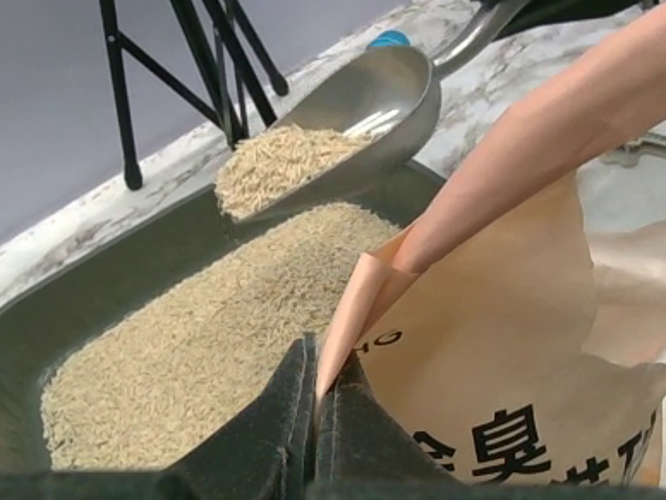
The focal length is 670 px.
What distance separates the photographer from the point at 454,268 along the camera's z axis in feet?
0.482

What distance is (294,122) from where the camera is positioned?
40.1 centimetres

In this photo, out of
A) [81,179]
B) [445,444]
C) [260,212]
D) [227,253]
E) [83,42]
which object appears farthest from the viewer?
[81,179]

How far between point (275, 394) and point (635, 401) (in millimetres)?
123

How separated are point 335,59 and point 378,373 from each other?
0.711m

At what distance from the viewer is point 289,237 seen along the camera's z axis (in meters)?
0.572

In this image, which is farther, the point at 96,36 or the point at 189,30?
the point at 96,36

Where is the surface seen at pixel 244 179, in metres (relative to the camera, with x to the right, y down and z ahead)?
(-0.048, -0.038, 0.374)

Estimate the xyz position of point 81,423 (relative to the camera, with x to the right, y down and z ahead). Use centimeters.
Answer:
(-18.0, 12.4, 48.1)

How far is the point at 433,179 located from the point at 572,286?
0.341 meters

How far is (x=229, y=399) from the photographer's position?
0.457 m

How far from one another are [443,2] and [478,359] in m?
0.779

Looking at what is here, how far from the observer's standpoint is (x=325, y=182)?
1.170 feet

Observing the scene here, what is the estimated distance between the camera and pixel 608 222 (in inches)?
19.60

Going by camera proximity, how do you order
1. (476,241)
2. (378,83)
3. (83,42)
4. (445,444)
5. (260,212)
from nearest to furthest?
(476,241)
(445,444)
(260,212)
(378,83)
(83,42)

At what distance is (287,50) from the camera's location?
81.1cm

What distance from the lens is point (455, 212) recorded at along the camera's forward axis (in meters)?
0.119

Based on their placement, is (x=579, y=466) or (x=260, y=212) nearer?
(x=579, y=466)

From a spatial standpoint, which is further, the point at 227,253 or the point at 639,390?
the point at 227,253

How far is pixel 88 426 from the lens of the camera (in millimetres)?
476

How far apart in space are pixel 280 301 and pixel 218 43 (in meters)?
0.224

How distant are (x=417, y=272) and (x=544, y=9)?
0.295m

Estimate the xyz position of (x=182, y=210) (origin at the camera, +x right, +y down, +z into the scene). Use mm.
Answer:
(-121, -32, 549)
